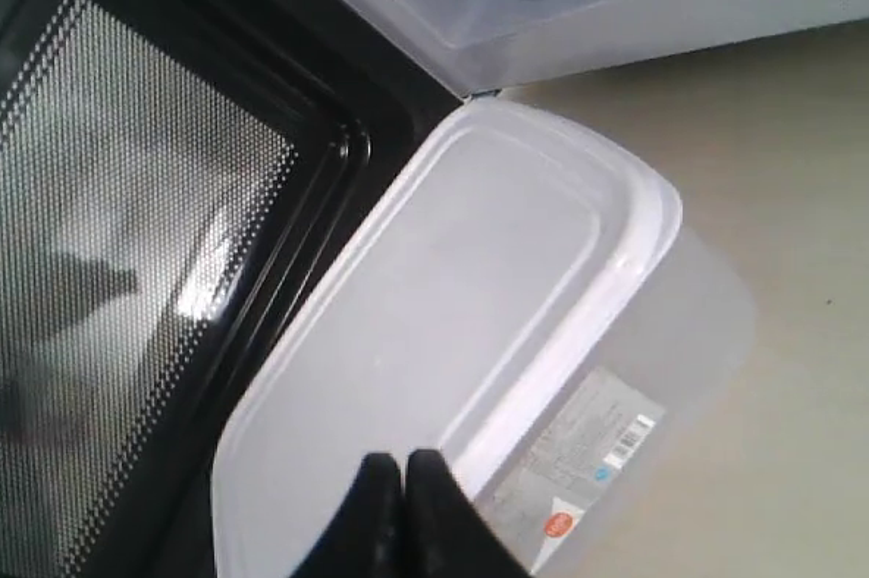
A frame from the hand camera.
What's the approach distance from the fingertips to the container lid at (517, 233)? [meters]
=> 0.106 m
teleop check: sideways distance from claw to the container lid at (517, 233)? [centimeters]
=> right 3.6 cm
